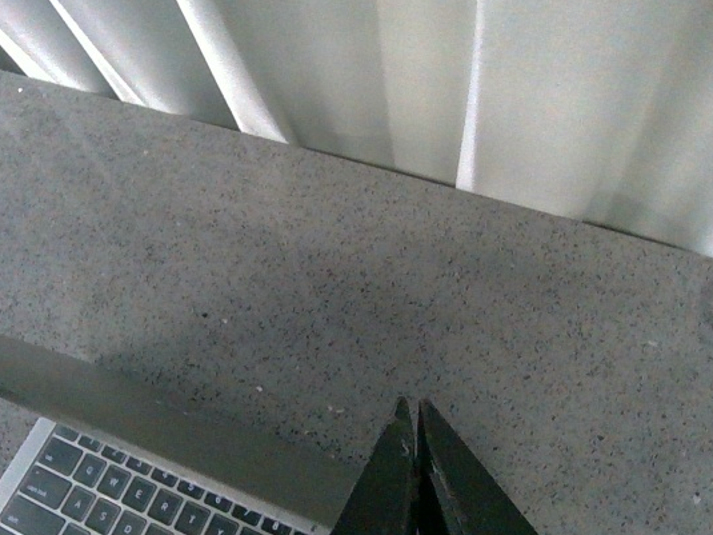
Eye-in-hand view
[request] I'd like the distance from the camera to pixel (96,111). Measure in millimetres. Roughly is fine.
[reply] approx. 492 mm
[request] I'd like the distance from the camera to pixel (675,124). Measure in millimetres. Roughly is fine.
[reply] approx. 333 mm
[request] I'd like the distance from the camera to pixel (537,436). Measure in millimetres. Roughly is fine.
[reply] approx. 301 mm
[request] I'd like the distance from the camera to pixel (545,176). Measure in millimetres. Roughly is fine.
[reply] approx. 350 mm
